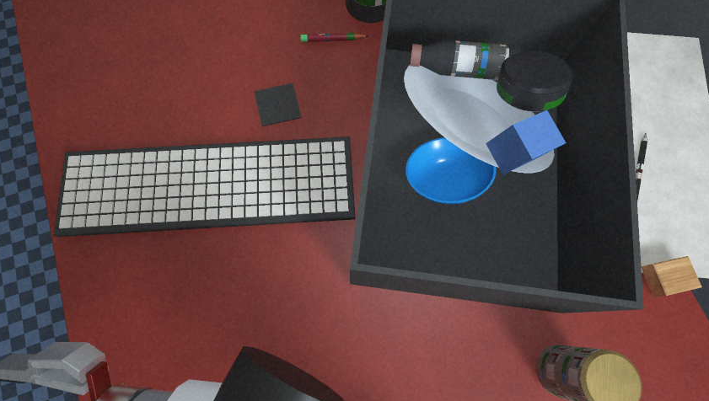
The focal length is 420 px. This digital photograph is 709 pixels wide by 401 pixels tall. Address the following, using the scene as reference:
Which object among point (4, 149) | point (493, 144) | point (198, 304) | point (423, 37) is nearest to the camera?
point (493, 144)

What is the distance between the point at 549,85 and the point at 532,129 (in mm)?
65

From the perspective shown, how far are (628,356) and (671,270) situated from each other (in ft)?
0.438

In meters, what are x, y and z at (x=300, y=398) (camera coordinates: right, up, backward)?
(-0.038, -0.141, -0.296)

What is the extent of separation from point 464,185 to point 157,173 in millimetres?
454

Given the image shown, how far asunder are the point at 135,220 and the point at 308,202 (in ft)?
0.817

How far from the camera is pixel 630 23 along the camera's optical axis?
0.952 metres

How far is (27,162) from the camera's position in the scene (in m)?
1.281

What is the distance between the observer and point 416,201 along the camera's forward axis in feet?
2.057

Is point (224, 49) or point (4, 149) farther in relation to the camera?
point (4, 149)

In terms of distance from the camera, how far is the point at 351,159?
2.088 feet

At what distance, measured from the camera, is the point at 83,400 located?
54.9 cm

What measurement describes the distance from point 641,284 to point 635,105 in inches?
15.05

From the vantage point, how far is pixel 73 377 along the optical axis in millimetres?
346

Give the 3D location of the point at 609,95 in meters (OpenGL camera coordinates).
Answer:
(0.320, 0.131, -0.524)

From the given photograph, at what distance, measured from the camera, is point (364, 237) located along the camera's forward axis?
2.003 feet

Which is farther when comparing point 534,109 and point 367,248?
point 367,248

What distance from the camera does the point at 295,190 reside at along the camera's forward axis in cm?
62.0

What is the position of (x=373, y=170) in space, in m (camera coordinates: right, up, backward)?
(0.028, 0.046, -0.640)

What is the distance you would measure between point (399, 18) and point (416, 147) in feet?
0.638

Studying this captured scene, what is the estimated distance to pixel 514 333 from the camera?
1.903 ft

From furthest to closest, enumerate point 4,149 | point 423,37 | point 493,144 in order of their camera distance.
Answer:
point 4,149 > point 423,37 > point 493,144
